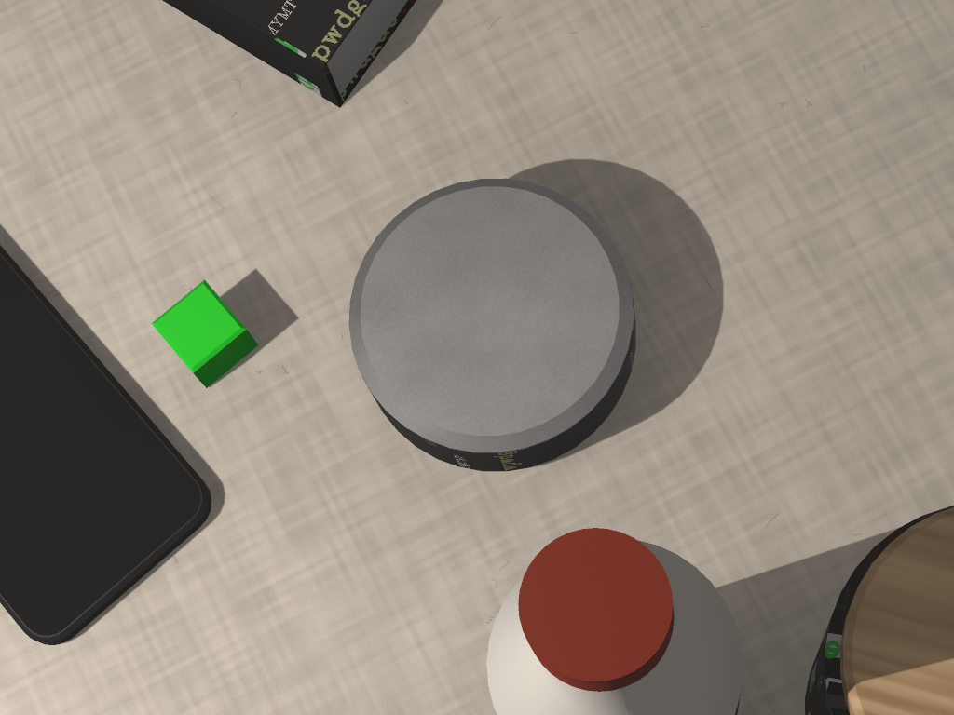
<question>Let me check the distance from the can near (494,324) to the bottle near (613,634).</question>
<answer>23.3 centimeters</answer>
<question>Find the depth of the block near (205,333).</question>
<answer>67.0 centimeters</answer>
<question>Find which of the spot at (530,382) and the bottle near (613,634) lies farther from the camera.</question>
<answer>the spot at (530,382)</answer>
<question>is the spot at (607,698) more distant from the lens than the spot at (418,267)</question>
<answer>no</answer>
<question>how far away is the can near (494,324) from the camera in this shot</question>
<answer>64.7 centimeters</answer>
